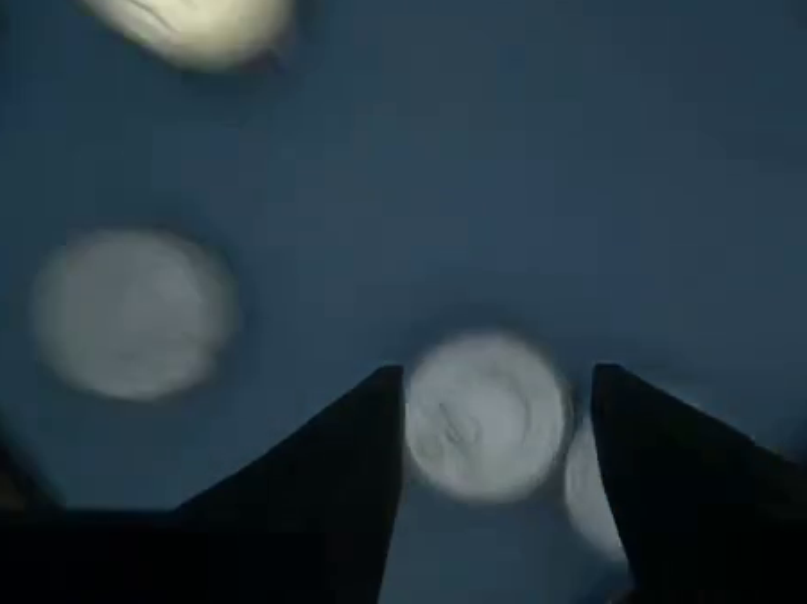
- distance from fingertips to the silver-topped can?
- around 7.2 inches
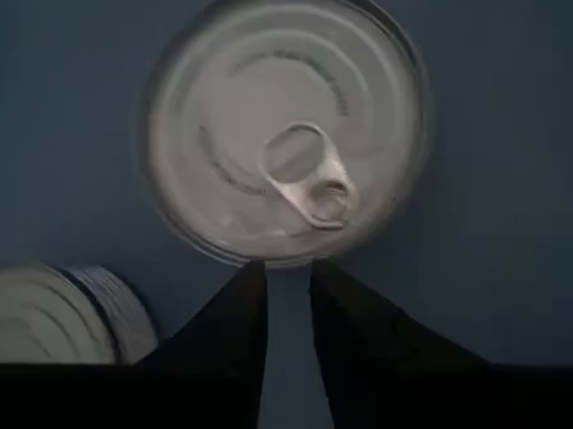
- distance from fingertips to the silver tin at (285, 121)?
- around 1.6 inches
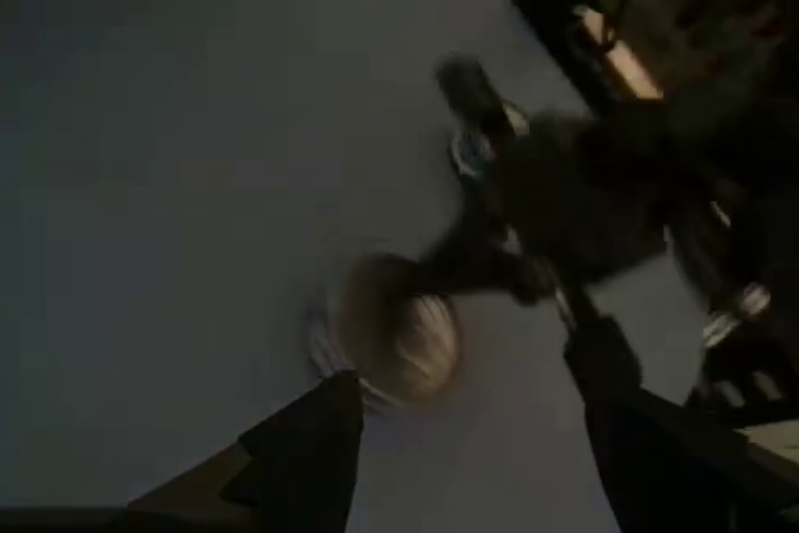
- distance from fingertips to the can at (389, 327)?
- around 7.4 inches
